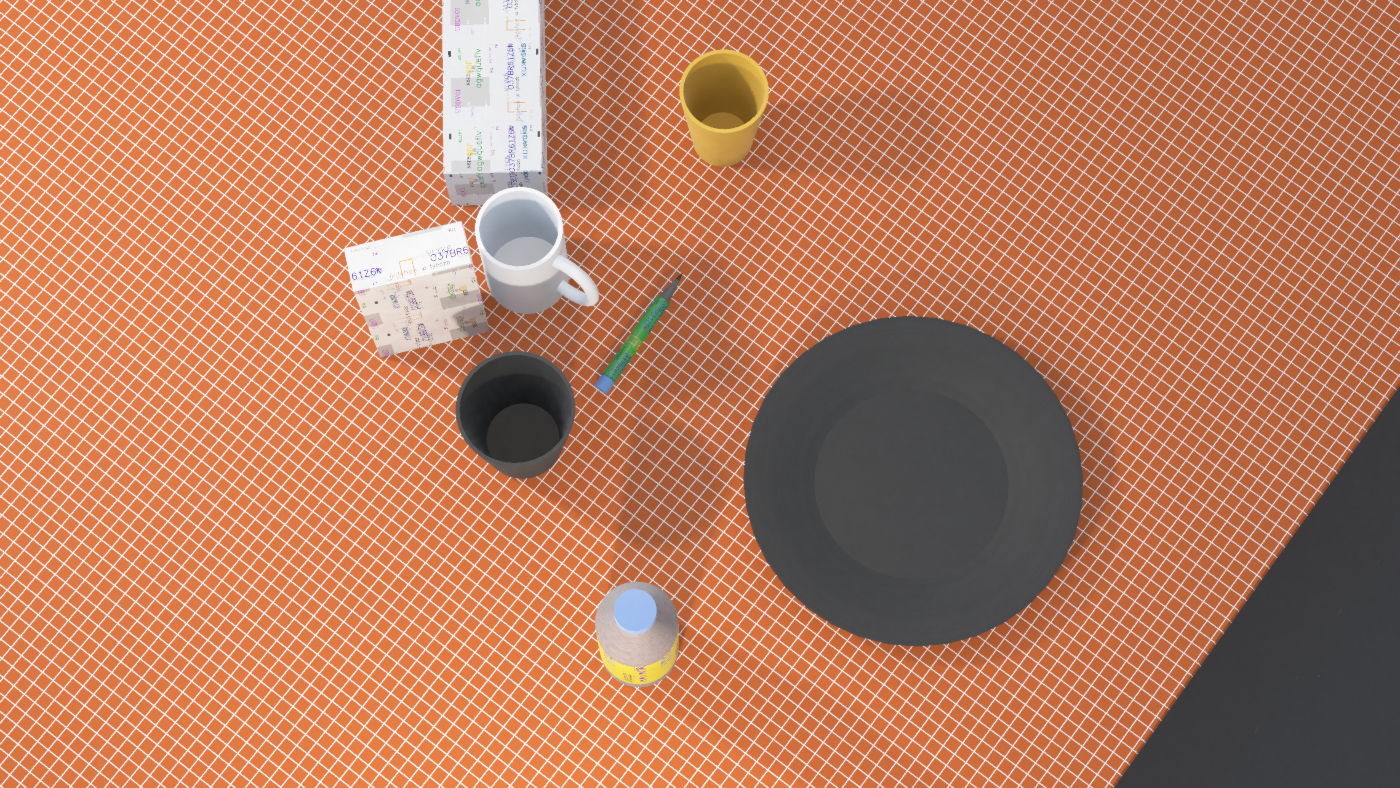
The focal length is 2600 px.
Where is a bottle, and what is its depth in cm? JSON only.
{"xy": [637, 634], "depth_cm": 183.9}
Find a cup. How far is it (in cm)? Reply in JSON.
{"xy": [723, 104], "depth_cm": 207.4}
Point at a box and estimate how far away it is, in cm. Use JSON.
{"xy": [417, 288], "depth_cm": 189.9}
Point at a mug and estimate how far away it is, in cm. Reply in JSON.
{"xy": [524, 241], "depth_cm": 205.7}
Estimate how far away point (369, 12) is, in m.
2.11
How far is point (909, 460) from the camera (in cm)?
201.1
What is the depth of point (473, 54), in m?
2.02
